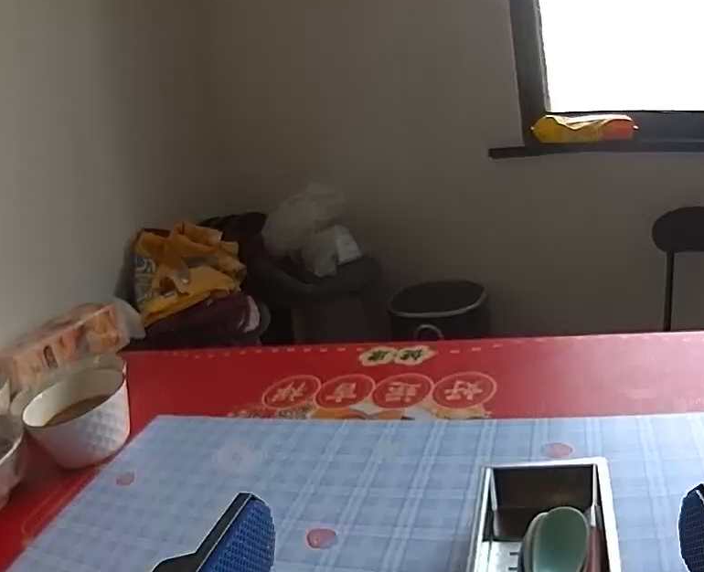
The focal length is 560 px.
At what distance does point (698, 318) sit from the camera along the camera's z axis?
1231 mm

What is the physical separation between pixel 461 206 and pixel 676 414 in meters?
0.987

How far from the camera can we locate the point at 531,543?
330 millimetres

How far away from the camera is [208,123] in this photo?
1.554m

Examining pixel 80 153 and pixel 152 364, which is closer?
pixel 152 364

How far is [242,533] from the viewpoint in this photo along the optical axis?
101 millimetres

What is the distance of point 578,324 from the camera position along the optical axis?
1.383m

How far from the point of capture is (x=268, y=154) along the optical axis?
1544mm

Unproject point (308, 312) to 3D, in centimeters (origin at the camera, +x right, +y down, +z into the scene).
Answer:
(-10.1, 5.9, 131.3)

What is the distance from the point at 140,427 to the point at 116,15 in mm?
1012

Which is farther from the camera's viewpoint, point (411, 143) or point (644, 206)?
point (411, 143)

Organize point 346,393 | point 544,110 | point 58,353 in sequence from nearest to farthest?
point 346,393, point 58,353, point 544,110

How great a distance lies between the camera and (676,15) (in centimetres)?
120.0

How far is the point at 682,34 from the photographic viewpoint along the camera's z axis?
1210 millimetres

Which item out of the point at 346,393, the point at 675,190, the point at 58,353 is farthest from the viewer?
the point at 675,190

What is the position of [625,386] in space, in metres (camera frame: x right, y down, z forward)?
(0.292, 0.106, 0.549)

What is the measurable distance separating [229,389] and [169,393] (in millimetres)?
101

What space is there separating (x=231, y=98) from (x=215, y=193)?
10.77 inches

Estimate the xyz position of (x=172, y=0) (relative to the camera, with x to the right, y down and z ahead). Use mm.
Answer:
(-527, -784, 1366)

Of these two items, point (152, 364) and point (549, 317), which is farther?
point (549, 317)

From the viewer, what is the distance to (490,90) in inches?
51.56

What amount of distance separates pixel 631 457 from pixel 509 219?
1.005m

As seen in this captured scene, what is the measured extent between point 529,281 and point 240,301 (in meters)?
0.732
